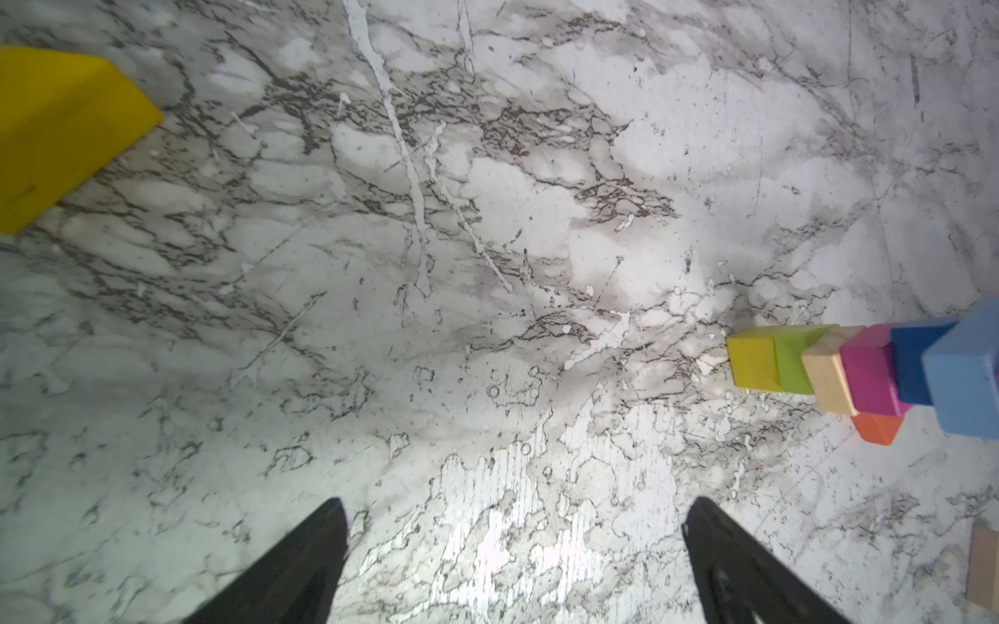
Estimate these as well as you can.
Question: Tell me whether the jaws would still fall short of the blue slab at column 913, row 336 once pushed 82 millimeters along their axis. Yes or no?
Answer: No.

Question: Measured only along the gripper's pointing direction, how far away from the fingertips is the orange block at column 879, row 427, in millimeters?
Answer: 120 millimeters.

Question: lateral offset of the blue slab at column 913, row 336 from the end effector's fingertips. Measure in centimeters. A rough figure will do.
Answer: 16 centimeters to the right.

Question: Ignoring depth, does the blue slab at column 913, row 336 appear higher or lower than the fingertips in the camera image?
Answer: Higher.

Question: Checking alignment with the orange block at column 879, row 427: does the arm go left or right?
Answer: Right.

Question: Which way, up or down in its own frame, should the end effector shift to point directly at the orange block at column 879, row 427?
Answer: Down.

